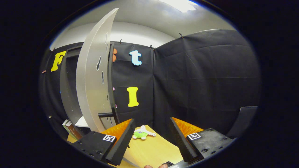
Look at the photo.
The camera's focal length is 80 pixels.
estimated depth of the small green-and-white plush toy at (140, 134): 612 millimetres.
nearer to lens (pixel (138, 56) / pixel (175, 108)): Pixel (175, 108).
nearer the camera, pixel (125, 72) or pixel (151, 110): Pixel (125, 72).
